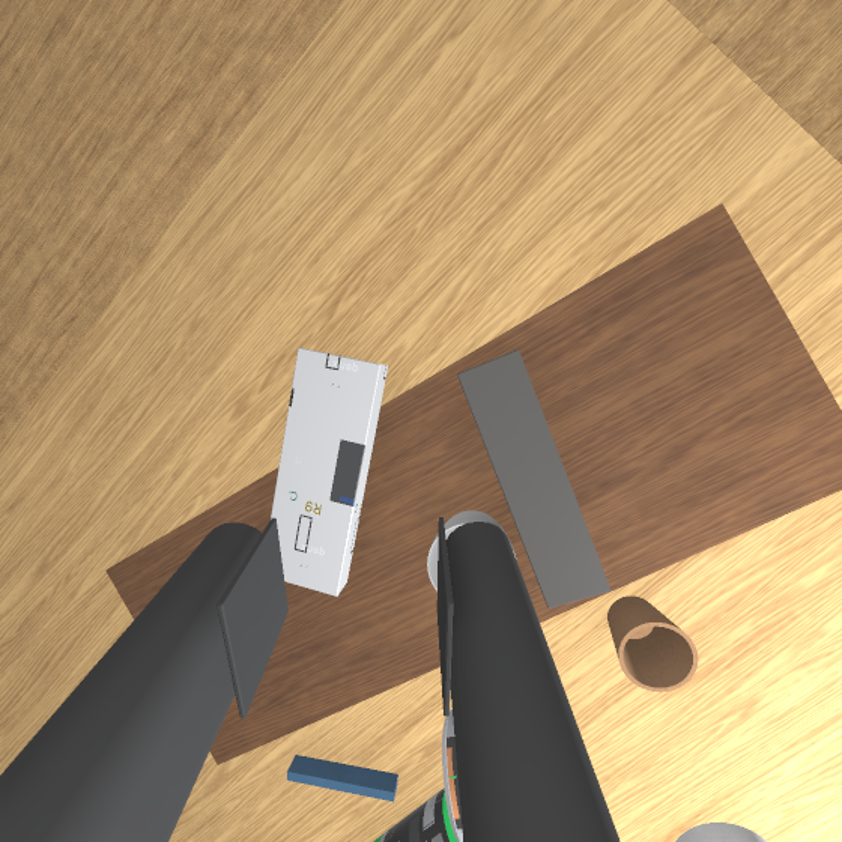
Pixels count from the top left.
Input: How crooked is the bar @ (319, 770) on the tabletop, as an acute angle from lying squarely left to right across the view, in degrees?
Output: 2
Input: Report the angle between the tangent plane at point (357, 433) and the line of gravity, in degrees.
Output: 90
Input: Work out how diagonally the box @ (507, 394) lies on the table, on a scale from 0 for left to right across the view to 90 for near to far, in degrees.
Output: 68
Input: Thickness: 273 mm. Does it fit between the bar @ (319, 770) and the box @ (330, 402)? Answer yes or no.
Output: No.
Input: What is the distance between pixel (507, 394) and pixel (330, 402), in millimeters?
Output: 146
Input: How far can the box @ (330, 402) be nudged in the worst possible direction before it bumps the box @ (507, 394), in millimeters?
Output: 64
